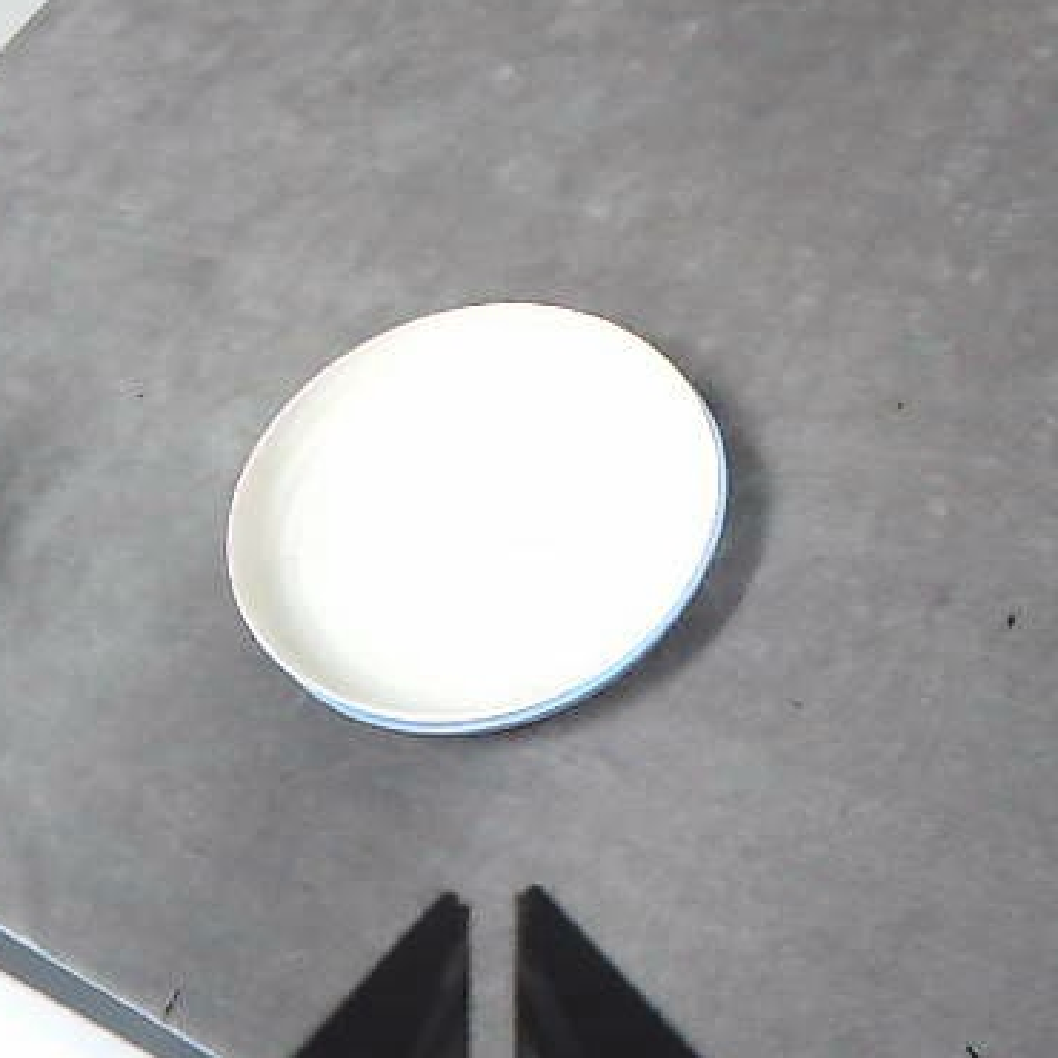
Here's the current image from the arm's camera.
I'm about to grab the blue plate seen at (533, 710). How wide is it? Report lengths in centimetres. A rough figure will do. Just about 20 cm.
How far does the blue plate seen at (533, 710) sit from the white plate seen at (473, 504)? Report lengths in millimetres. It's about 115 mm.
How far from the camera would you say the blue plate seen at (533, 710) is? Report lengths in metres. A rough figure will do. It's about 0.46 m away.
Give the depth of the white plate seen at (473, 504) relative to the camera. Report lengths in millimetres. It's 538 mm away.
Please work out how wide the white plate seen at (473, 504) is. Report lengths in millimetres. About 197 mm across.
